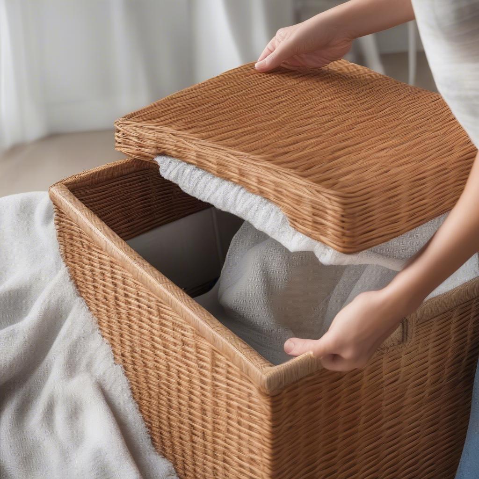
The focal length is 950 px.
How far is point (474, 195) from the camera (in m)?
1.10
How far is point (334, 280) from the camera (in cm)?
148.7
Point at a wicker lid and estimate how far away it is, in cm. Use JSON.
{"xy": [316, 146], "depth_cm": 121.7}
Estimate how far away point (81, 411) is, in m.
1.50
